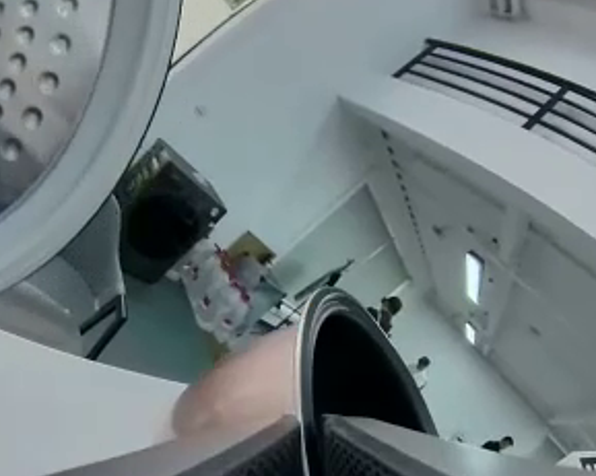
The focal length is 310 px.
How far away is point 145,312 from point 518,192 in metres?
3.012

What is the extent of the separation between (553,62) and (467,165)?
2.049 m

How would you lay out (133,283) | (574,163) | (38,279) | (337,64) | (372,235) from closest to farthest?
(38,279) → (574,163) → (133,283) → (337,64) → (372,235)

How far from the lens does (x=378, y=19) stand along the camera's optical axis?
328.7 centimetres

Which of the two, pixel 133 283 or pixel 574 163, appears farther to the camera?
pixel 133 283

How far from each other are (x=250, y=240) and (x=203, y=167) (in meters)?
1.222

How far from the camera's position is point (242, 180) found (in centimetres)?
368.8

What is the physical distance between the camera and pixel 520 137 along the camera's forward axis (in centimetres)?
217.1

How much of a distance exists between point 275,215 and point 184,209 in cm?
188.1

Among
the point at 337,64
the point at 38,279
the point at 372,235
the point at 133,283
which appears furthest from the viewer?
the point at 372,235

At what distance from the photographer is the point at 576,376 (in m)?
3.349

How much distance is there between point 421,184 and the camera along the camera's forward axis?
4359 mm

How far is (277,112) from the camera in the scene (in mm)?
3432

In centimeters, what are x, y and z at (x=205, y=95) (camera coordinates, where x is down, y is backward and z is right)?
(-142.2, -297.4, -91.9)

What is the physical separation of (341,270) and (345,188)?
128.9 centimetres

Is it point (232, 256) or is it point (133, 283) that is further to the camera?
point (232, 256)

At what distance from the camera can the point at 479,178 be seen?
2380 mm

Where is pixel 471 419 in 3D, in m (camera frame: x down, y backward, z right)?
(3.974, -5.714, 3.836)

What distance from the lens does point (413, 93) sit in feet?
10.020

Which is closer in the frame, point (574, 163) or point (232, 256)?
point (574, 163)

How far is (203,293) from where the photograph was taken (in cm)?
309.0

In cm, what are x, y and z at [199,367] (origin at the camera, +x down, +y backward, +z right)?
(109.2, -247.7, -85.0)

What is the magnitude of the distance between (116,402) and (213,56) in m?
3.122
